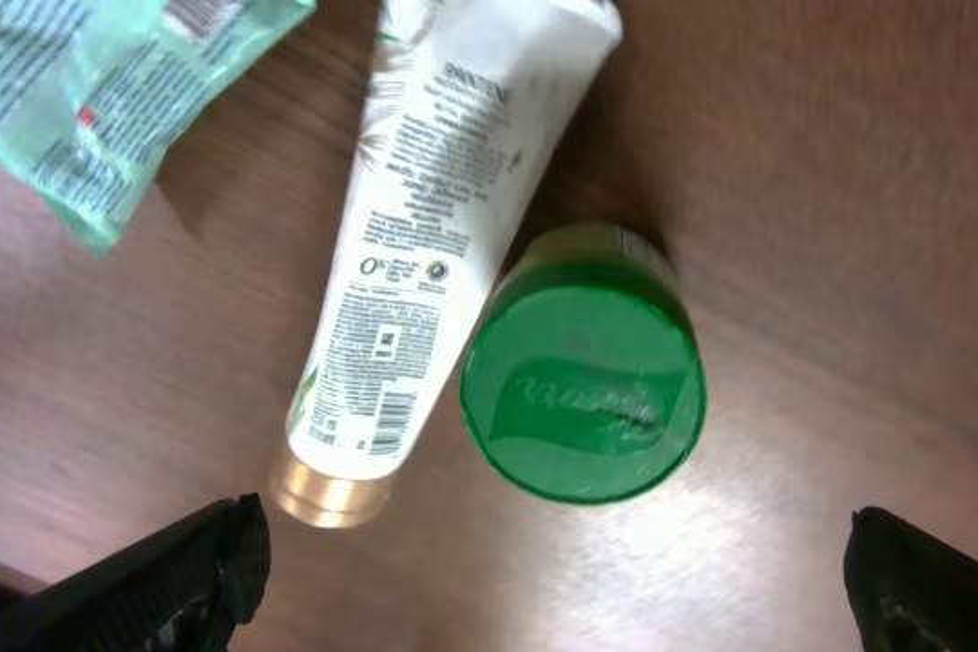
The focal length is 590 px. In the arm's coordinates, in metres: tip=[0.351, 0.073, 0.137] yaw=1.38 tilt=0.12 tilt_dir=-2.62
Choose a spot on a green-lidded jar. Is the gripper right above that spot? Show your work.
Green-lidded jar: at (585, 395)
Going straight down, the gripper lands at: (561, 376)
Error right in the image ≈ 0.007 m
Error up in the image ≈ -0.005 m
Image right, in the arm's axes = (cos(yaw), sin(yaw)) = (cos(1.38), sin(1.38)) = (0.190, 0.982)
Image up, in the arm's axes = (-sin(yaw), cos(yaw)) = (-0.982, 0.190)
Move = error right · image right + error up · image up = 0.007 · (0.190, 0.982) + (-0.005) · (-0.982, 0.190) = (0.006, 0.006) m
Target = tip + move = (0.351, 0.073) + (0.006, 0.006) = (0.357, 0.079) m
Distance to move = √(0.006² + 0.006²) = 0.008 m
Lined up (within 0.02 m)? 0.008 < 0.02, so yes
